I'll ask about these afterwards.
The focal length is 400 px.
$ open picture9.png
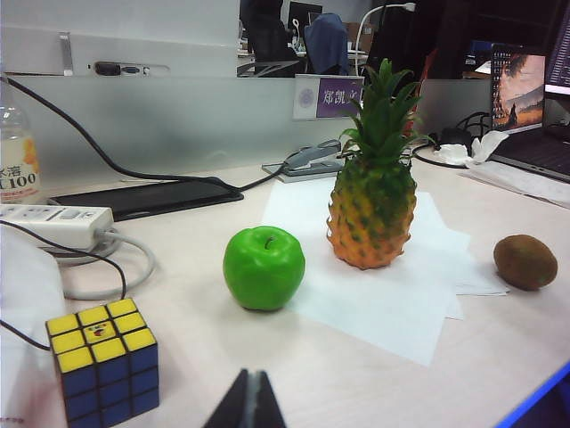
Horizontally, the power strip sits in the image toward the left.
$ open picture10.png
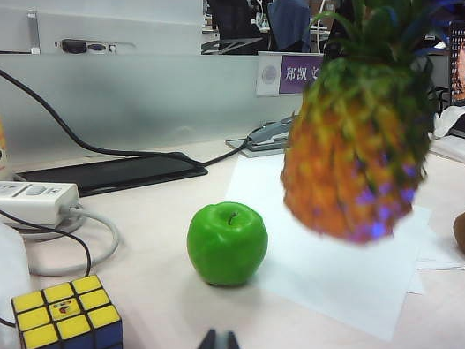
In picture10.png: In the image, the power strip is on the left.
